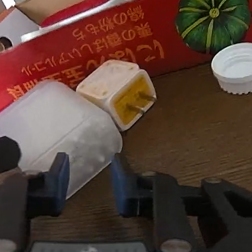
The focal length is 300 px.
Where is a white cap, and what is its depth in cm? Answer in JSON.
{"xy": [239, 68], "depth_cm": 17.9}
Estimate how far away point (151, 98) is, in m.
0.215
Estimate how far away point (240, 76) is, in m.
0.174
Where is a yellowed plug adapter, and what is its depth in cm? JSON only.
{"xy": [121, 93], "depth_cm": 19.8}
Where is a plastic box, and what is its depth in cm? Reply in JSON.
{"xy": [57, 120], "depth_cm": 17.8}
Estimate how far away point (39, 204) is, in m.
0.092
